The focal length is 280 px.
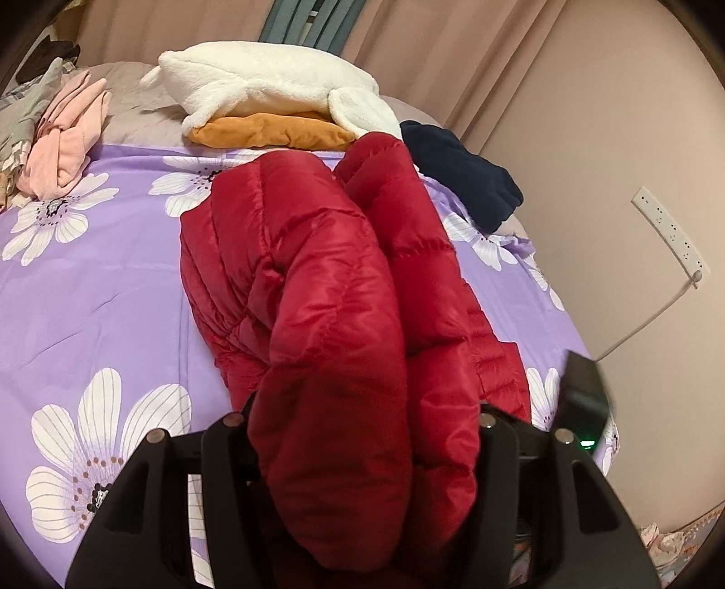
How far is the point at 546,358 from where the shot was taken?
0.429 m

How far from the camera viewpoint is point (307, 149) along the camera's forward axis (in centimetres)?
45.0

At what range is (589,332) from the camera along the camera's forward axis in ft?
2.650

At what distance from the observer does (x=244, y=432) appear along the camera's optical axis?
0.073 metres

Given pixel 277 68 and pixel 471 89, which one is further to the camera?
pixel 471 89

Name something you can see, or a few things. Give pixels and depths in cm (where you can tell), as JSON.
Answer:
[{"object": "white fleece", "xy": [272, 86], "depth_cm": 36.3}, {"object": "purple flowered bed sheet", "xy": [90, 294]}, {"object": "orange garment", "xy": [272, 131], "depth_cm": 39.8}, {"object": "red puffer jacket", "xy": [316, 272]}, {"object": "navy garment", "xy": [461, 171], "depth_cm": 54.8}, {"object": "power strip", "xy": [665, 232]}]

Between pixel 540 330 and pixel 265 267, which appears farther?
pixel 540 330

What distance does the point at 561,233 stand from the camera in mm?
934

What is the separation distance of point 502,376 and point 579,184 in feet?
3.469

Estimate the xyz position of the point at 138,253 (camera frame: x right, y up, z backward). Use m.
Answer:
(-0.282, 0.052, -0.261)

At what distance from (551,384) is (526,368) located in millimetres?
73

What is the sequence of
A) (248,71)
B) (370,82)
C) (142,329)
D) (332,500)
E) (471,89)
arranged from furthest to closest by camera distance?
(471,89), (370,82), (248,71), (142,329), (332,500)

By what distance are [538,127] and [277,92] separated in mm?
1256

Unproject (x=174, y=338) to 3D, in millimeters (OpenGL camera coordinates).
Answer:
(-186, -43, -225)

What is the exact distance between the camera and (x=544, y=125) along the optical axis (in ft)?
3.061

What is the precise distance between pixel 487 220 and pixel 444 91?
3.137ft

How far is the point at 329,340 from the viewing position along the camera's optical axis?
0.220ft

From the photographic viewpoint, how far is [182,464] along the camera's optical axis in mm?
62
